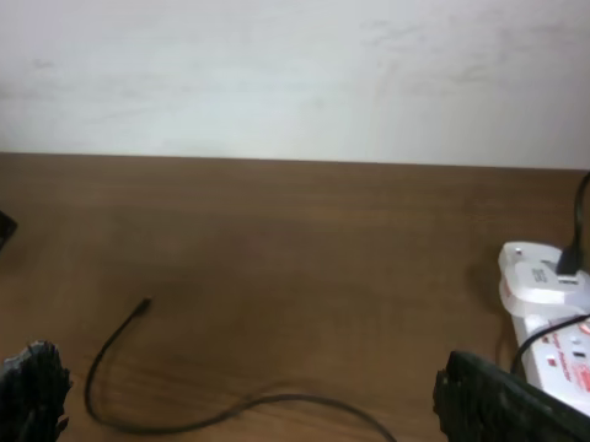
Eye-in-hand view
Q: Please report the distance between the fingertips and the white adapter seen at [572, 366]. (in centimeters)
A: Approximately 35.9 centimeters.
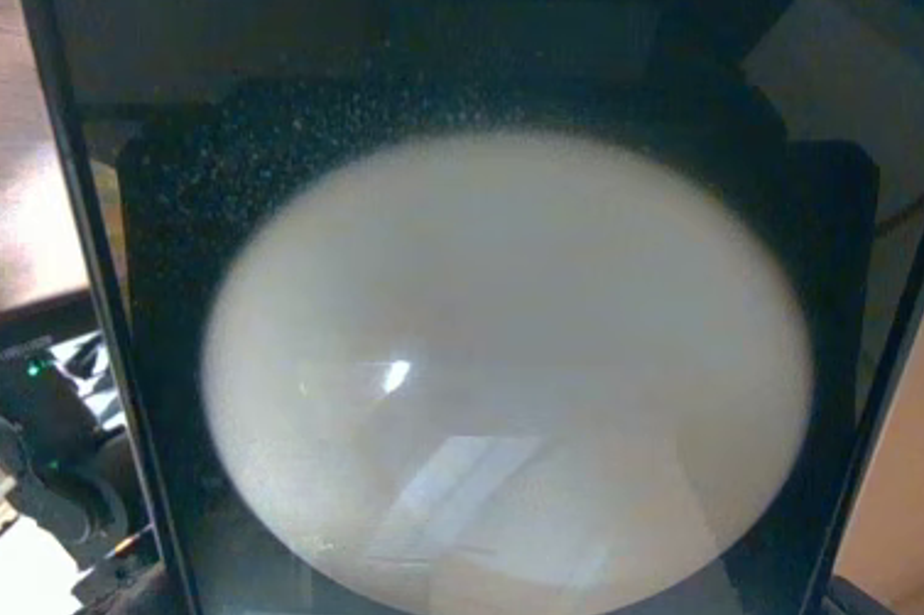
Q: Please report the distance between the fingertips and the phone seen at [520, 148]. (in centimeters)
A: Approximately 5.8 centimeters.
